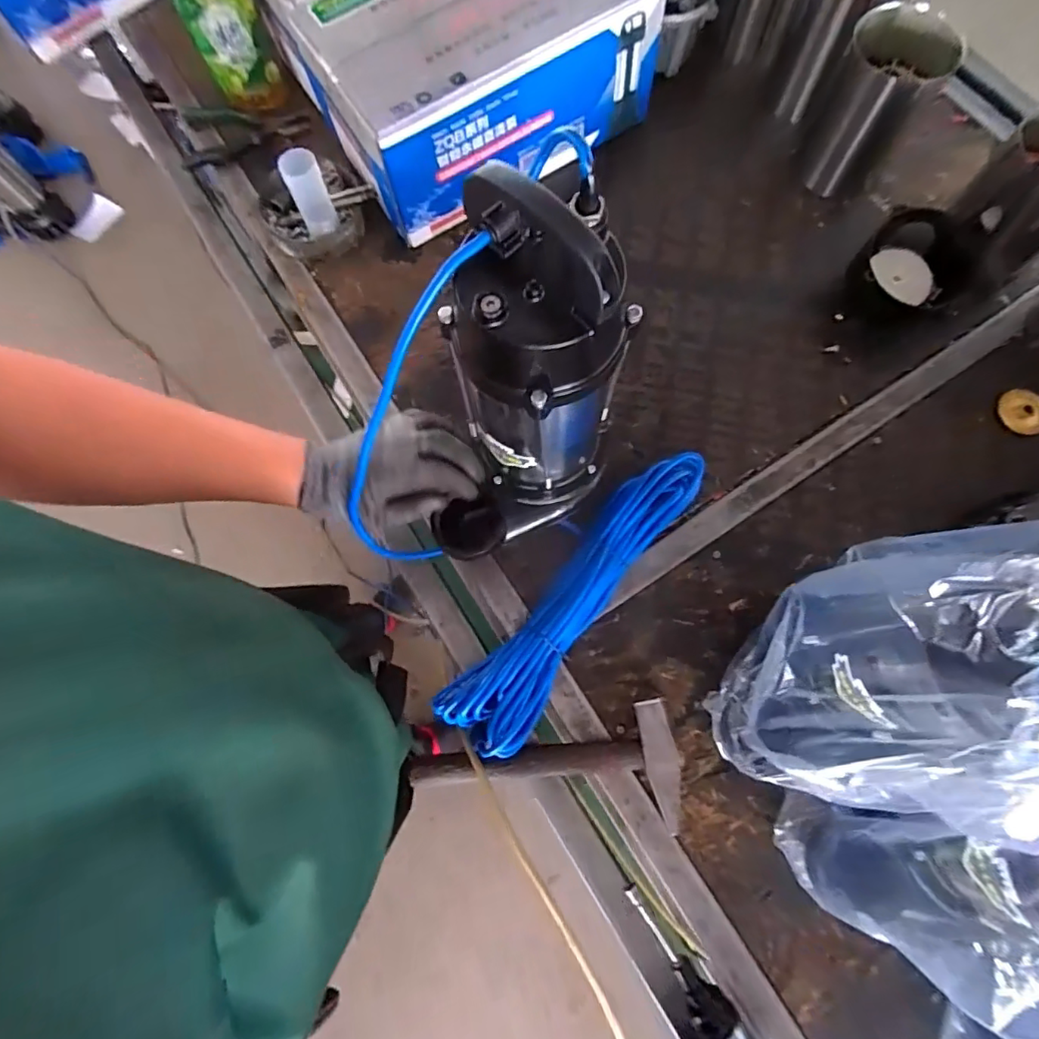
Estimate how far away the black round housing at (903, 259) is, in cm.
70.1
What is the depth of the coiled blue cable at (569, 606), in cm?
61.3
